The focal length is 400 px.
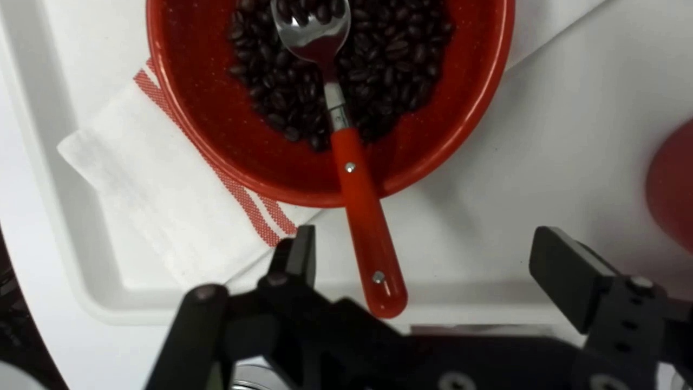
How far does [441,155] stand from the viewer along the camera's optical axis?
7.19 inches

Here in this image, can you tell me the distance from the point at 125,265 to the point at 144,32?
18.1cm

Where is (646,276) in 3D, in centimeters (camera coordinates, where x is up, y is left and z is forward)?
(-4.8, -17.8, 23.5)

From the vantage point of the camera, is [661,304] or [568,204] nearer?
[661,304]

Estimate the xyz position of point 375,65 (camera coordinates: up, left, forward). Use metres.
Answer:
(0.071, -0.016, 0.218)

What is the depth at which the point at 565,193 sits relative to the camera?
232 mm

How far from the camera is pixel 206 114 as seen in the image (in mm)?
213

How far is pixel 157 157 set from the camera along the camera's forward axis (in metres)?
0.275

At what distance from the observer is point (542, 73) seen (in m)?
0.218

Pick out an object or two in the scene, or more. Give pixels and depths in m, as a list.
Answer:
- red handle (365, 238): 0.173 m
- broad red bowl (259, 181): 0.204 m
- cloth (157, 190): 0.281 m

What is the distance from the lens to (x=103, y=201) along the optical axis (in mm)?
308

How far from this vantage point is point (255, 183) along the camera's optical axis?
0.669ft

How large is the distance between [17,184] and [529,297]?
39.7 cm

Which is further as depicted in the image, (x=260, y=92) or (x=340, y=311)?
(x=260, y=92)

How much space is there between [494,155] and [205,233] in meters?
0.202

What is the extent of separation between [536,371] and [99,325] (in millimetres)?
380

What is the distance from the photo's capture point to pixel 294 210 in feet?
0.862

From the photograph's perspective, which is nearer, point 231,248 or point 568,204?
point 568,204
